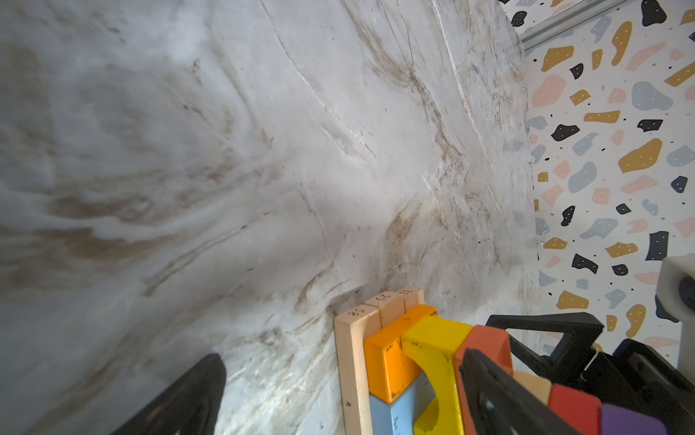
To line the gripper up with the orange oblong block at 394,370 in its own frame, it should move 2.7 centimeters to the right and 3.2 centimeters down.
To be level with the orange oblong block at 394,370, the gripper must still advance 2.2 centimeters.
